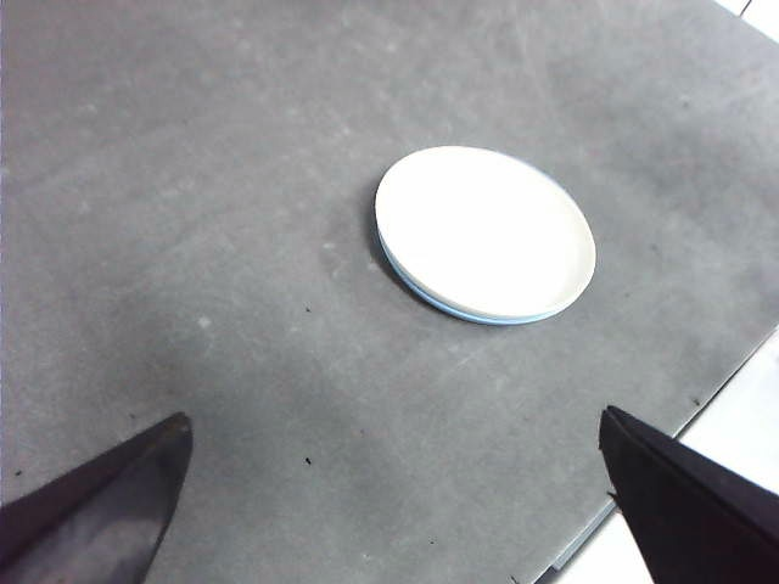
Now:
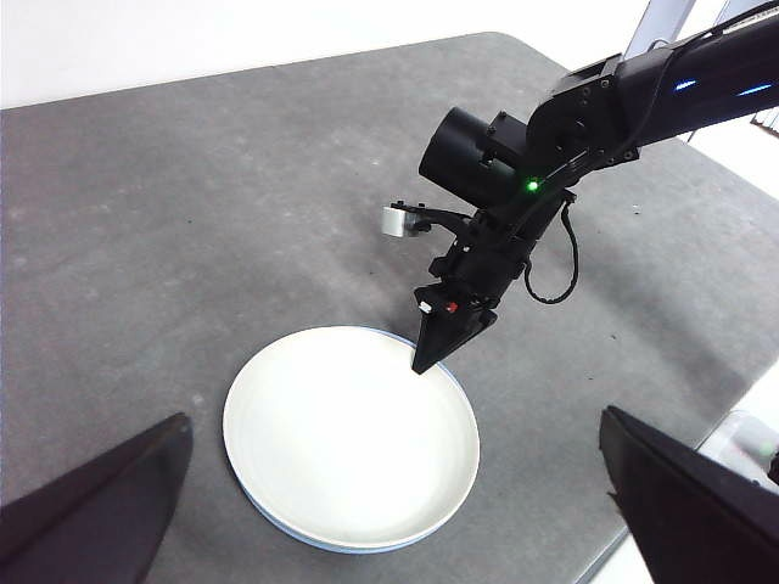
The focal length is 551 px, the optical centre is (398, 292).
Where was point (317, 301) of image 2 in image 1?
[328, 212]
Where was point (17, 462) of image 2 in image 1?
[18, 391]
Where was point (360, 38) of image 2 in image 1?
out of view
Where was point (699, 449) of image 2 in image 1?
[740, 370]
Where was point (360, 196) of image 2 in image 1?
[374, 89]
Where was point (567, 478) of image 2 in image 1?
[597, 402]
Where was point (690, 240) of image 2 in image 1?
[745, 135]
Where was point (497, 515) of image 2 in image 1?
[521, 441]
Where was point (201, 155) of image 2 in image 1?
[194, 43]
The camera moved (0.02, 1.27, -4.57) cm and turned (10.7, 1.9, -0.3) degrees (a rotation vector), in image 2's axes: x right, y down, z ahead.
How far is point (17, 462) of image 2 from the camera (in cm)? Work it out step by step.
Match in image 1: (18, 391)
Lens distortion: small
Corrected for the turn = (18, 391) rotated by (-10.7, -1.9, 0.3) degrees = (-32, 504)
Shift in x = -32 − 17 = -49 px
Pixels from centre = -32 − 398 = -430 px
Depth = (focal length × move right − pixels from centre × move ahead) ÷ shift = (551 × 0.02 − (-430) × (-4.57)) ÷ (-49) = (11.02 − 1965.1) ÷ (-49) = -1954.08 ÷ (-49) = 39.9 cm
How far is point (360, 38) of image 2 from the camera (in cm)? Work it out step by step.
Match in image 1: out of view, so can't triangulate
Estimated depth ≈ 95.8 cm
